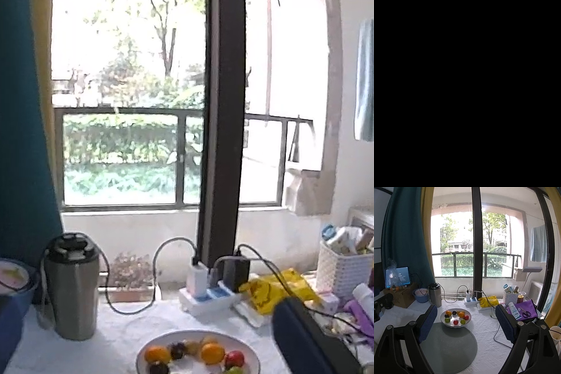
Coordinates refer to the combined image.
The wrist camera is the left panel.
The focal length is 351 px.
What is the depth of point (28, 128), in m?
0.510
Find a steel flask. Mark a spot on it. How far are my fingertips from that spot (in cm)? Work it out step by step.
Where the fingertips would meet: at (142, 298), depth ≈ 13.1 cm
Steel flask: at (74, 290), depth ≈ 52.6 cm
Ahead = object depth − fingertip depth = 52.6 − 13.1 = 39.5 cm
Right of the fingertips ≈ -10.6 cm
Down from the fingertips ≈ 9.5 cm
Distance = √(ahead² + right² + down²) = √(39.5² + (-10.6)² + 9.5²) = 42.0 cm
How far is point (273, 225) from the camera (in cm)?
228.0
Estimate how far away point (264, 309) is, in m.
0.590
